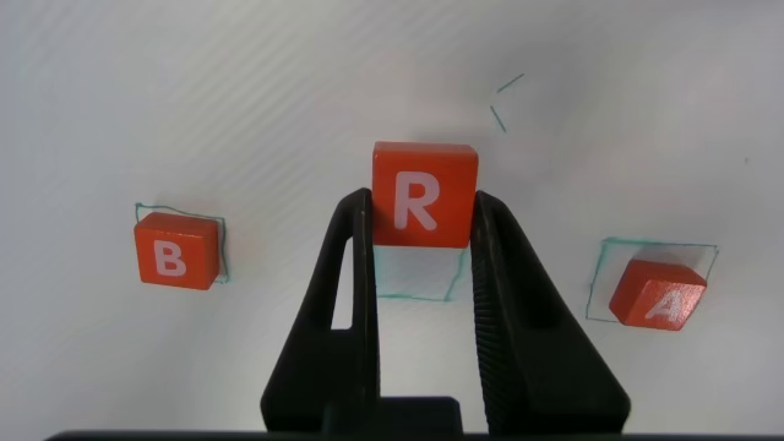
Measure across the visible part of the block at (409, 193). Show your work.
True size ~ 2.9 cm
Edges: (373, 192), (473, 196)
Size in pixels = sqrt((473 - 373)**2 + (196 - 192)**2) = 100 px
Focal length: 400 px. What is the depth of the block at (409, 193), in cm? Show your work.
Distance from the camera = focal length * true size / size in pixels = 400 * 2.9 / 100 = 11.6 cm
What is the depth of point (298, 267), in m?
0.19
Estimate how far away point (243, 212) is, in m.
0.18
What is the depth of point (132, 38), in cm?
14.6
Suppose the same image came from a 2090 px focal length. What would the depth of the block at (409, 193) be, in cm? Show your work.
Distance from the camera = focal length * true size / size in pixels = 2090 * 2.9 / 100 = 60.6 cm
